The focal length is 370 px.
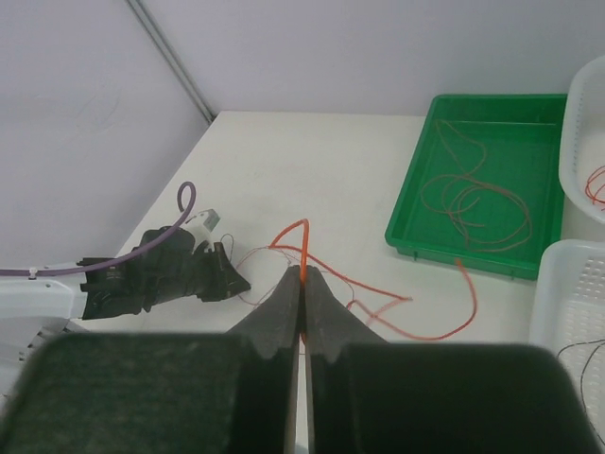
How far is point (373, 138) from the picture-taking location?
860 millimetres

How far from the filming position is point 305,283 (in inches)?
4.74

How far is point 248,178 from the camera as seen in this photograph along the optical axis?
3.021 ft

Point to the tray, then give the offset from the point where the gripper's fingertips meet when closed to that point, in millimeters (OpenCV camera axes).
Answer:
(548, 123), offset (481, -221, 555)

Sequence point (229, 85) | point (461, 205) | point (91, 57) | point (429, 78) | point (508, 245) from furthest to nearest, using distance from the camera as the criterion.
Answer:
point (229, 85) → point (91, 57) → point (429, 78) → point (461, 205) → point (508, 245)

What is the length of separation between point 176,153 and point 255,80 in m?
0.346

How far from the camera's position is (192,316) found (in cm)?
73.4

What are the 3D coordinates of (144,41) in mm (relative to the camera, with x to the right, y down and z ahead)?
(-415, -494, 964)

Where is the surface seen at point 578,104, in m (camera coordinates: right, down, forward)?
(0.411, -0.183, 0.539)

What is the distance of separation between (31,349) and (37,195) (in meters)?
0.360

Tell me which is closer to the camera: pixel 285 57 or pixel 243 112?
pixel 285 57

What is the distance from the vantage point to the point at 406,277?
25.25 inches

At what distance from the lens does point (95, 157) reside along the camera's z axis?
91.5 centimetres

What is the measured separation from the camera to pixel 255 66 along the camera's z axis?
3.097 feet

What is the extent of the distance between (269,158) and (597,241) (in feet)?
2.270

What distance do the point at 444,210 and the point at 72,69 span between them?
2.833 ft

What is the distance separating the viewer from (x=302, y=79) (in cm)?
91.2

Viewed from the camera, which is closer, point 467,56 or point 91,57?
point 467,56
